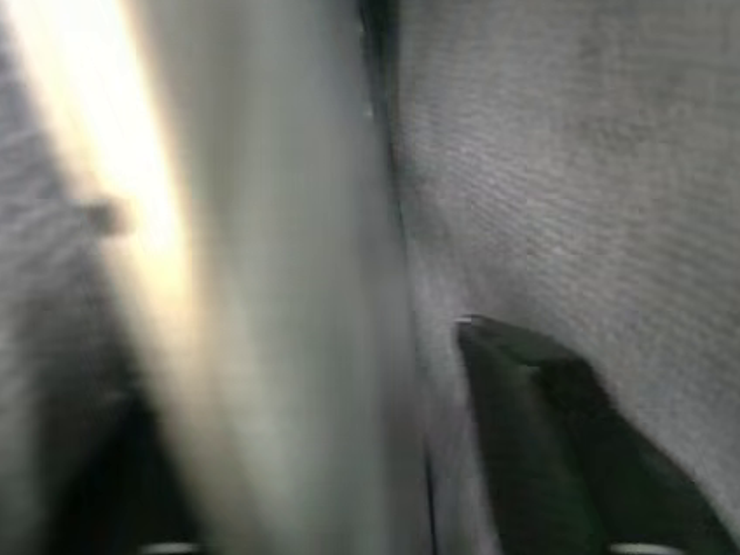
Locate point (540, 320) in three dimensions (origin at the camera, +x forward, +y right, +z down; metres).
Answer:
(0.111, 0.026, 0.007)

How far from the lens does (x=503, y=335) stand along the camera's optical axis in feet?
0.288

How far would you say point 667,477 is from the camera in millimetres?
69

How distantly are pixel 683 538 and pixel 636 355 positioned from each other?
1.36 inches

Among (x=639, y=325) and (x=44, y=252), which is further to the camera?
(x=639, y=325)

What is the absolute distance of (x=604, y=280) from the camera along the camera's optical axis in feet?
0.324

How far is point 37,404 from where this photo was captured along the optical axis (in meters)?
0.068

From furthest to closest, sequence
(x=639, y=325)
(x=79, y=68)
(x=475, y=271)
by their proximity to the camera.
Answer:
1. (x=475, y=271)
2. (x=639, y=325)
3. (x=79, y=68)

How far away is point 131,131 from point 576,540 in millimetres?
58

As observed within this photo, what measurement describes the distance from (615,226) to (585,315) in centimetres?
1.3

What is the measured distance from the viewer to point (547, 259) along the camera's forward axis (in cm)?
10.9

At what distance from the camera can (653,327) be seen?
0.092 meters

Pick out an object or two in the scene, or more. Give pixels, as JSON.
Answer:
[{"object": "laptop", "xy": [267, 388]}]

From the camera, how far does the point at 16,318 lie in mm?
67

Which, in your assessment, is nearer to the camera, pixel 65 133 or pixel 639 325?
pixel 65 133

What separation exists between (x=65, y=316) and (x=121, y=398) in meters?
0.011

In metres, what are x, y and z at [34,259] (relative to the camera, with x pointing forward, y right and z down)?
(0.067, -0.034, -0.002)

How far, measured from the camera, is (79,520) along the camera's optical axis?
0.067 meters
